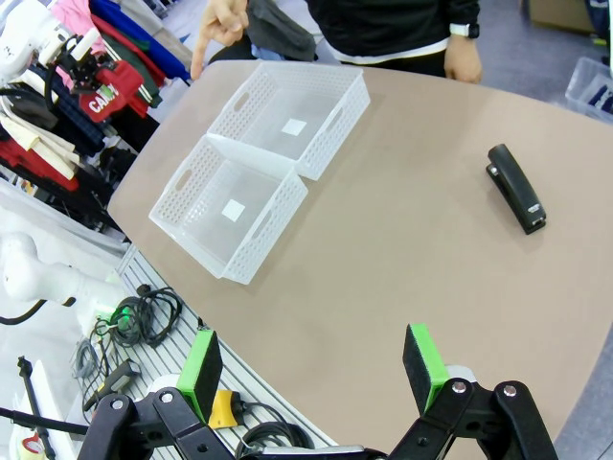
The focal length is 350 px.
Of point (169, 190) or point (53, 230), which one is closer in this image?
point (169, 190)

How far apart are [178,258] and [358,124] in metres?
0.449

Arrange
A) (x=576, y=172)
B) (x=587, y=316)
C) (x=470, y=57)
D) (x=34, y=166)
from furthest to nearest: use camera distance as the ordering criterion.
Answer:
(x=34, y=166)
(x=470, y=57)
(x=576, y=172)
(x=587, y=316)

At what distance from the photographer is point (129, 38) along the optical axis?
153.3 centimetres

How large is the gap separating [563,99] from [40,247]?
2844mm

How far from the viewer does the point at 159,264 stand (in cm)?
71.9

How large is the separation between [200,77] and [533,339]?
113.0 centimetres

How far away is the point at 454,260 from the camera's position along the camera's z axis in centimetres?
43.1

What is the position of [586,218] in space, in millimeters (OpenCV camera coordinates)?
(373, -23, 356)

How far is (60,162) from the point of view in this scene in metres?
1.592

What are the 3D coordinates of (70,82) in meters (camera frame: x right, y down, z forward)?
(-1.210, -0.786, 1.363)

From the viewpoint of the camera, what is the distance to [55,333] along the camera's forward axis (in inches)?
62.96

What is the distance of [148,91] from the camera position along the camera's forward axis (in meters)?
1.698

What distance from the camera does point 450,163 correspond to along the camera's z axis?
1.605 ft

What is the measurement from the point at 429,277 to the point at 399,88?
368 millimetres

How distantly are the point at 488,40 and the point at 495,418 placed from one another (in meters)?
2.282

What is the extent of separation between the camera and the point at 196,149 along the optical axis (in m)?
0.701

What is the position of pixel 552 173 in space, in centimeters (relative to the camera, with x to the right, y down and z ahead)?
(34.8, -8.9, 40.2)

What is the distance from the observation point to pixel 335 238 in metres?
0.533

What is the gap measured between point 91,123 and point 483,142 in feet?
6.330

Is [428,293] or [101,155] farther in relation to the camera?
[101,155]

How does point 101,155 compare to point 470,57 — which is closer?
point 470,57

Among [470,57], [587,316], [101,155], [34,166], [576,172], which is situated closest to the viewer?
[587,316]
